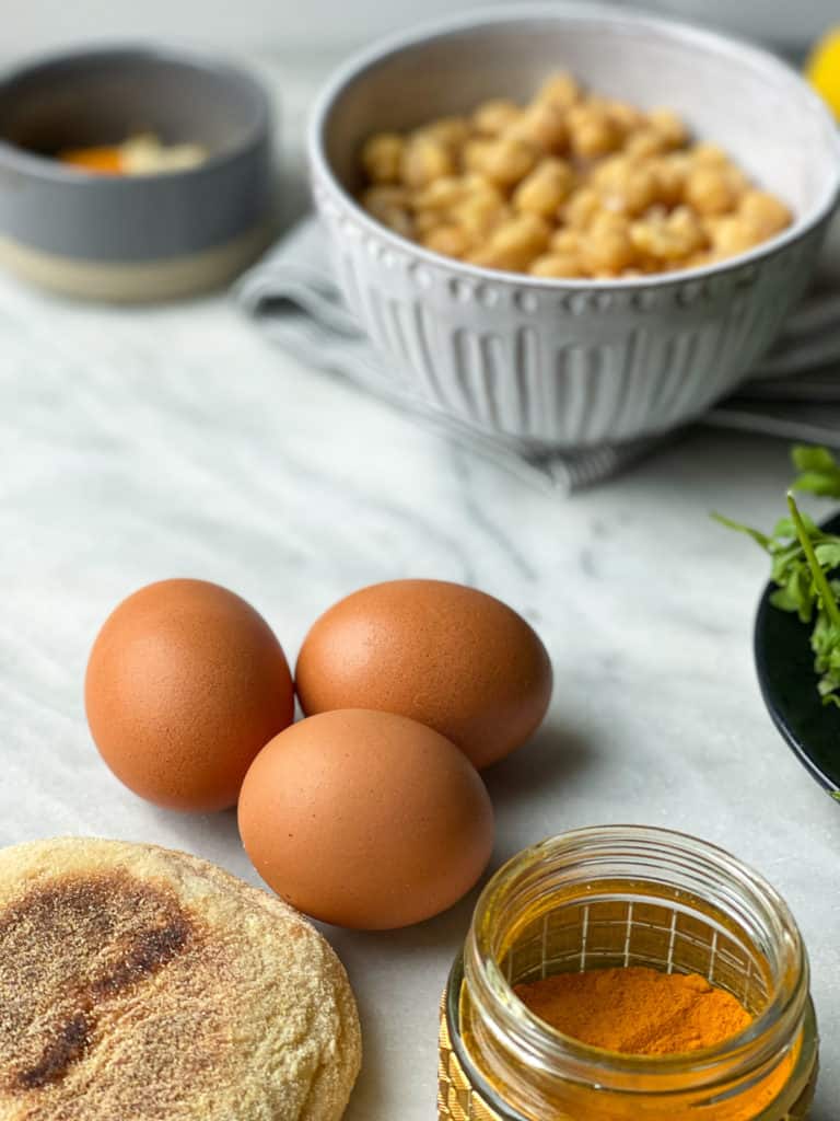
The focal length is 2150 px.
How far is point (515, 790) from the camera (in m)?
0.511
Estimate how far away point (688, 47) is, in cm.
64.0
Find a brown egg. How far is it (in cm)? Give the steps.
Position in the image: (366, 819)
Edge pixels: (243, 794), (492, 845)
Apparent span = sqrt((492 - 243)**2 + (845 - 794)**2) = 254 px
True span ~ 5.3 cm
Depth = focal length * true span / apparent span = 2150 * 5.3 / 254 = 44.9 cm
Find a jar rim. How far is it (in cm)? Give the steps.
Position in the image: (625, 1064)
Edge pixels: (470, 933), (806, 986)
Apparent span = sqrt((806 - 470)**2 + (986 - 933)**2) = 340 px
True span ~ 6.5 cm
Depth = focal length * true span / apparent span = 2150 * 6.5 / 340 = 41.1 cm
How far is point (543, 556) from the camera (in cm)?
58.8
